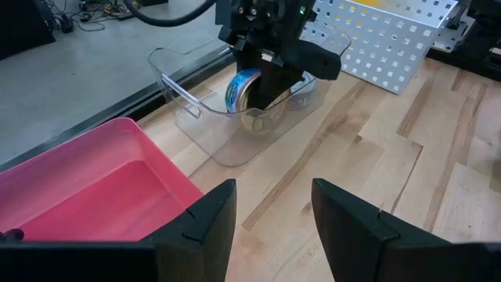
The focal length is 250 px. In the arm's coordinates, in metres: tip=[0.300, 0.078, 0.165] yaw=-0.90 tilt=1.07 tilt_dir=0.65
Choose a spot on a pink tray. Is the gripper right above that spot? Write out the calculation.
Pink tray: at (102, 189)
Going straight down, the gripper lands: below the picture
Offset right in the picture ≈ -0.189 m
Offset up in the picture ≈ 0.104 m
Picture right, in the arm's axes = (cos(yaw), sin(yaw)) = (cos(-0.90), sin(-0.90)) = (0.622, -0.783)
Picture up, in the arm's axes = (-sin(yaw), cos(yaw)) = (0.783, 0.622)
Move = offset right · picture right + offset up · picture up = -0.189 · (0.622, -0.783) + 0.104 · (0.783, 0.622) = (-0.036, 0.213) m
Goal = tip + move = (0.300, 0.078) + (-0.036, 0.213) = (0.264, 0.291) m
Distance to move = √((-0.036)² + 0.213²) = 0.216 m
Lined up (within 0.02 m)? 0.216 ≥ 0.02, so no
